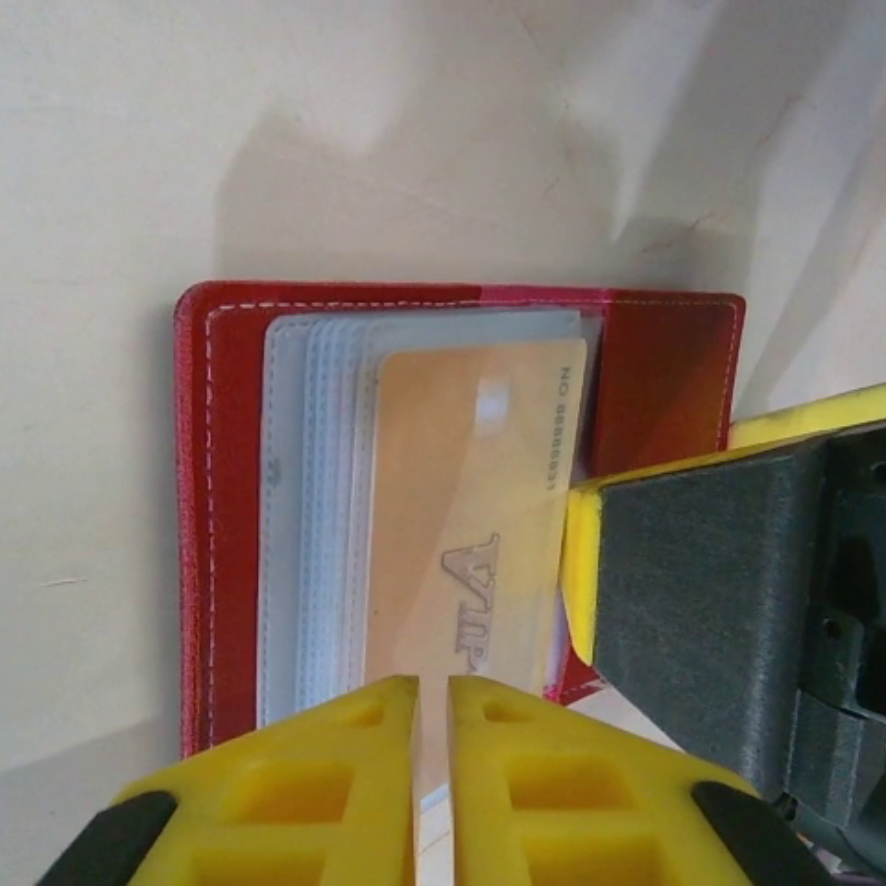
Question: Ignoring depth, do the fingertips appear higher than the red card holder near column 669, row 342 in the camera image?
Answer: no

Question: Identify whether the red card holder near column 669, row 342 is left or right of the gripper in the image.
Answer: right

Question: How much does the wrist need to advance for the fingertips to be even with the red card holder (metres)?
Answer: approximately 0.10 meters

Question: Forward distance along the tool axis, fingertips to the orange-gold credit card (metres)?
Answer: approximately 0.04 meters

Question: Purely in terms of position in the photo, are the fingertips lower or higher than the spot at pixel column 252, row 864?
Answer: higher

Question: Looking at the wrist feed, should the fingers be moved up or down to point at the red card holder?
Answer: up

